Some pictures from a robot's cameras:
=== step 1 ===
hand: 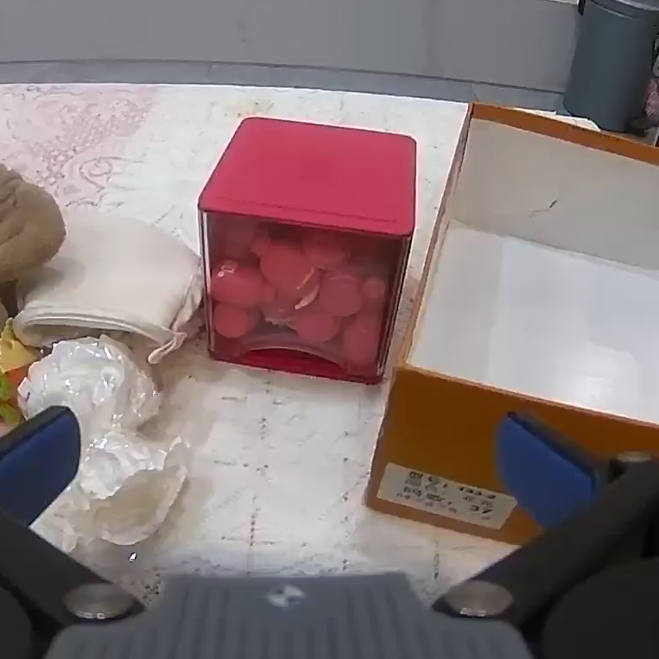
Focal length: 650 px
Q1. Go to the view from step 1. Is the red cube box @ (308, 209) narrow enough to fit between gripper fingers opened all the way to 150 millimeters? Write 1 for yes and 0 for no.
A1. 1

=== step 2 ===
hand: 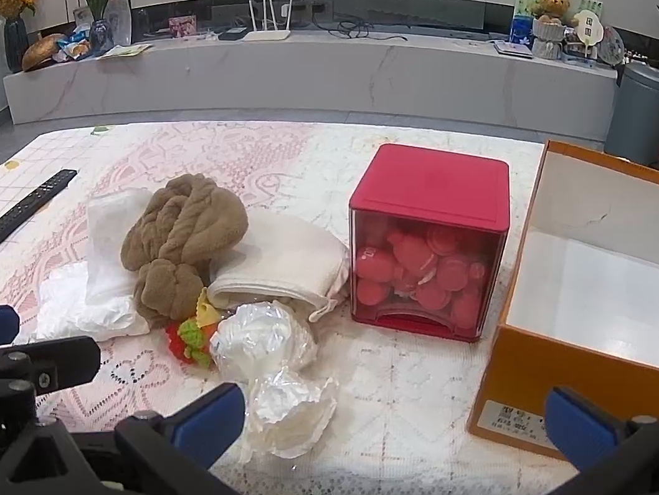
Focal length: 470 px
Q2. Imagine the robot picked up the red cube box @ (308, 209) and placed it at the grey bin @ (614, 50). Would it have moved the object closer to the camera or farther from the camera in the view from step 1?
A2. Farther.

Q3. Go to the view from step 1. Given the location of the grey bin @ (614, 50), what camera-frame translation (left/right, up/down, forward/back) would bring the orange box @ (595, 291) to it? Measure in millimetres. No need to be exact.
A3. Right 632 millimeters / up 594 millimeters / forward 1062 millimeters.

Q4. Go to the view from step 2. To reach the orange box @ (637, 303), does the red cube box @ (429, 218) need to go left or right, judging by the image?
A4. Right.

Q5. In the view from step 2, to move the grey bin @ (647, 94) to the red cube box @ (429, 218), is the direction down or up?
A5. Down.

